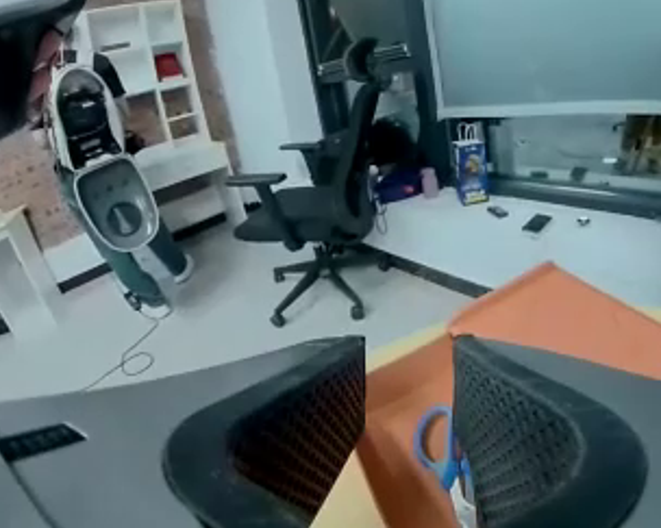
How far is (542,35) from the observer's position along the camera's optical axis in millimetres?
857

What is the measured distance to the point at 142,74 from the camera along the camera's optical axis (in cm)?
212.5

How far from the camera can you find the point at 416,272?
164.8 centimetres

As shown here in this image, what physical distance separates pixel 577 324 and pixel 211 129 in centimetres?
302.2

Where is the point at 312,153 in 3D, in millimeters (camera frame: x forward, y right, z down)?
(1750, -116, -594)

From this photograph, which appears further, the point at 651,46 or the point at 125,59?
the point at 125,59

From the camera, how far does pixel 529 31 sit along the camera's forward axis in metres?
0.887

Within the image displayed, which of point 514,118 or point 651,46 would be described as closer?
point 651,46

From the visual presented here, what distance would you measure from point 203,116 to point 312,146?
1.301 meters

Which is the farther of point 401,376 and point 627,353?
point 401,376

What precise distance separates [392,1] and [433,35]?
0.390 m

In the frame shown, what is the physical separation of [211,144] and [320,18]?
1156 mm

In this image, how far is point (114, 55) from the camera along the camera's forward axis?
192.7 cm

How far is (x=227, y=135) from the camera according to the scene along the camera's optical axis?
9.201 ft

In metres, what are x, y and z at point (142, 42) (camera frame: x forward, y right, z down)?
(1.992, -1.470, -1.492)

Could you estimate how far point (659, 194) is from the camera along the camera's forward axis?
851 millimetres

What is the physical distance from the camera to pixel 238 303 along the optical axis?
1.900 metres

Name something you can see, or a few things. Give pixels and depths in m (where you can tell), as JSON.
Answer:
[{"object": "scissors", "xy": [438, 444], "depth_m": 0.272}, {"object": "box wall", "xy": [398, 487]}]
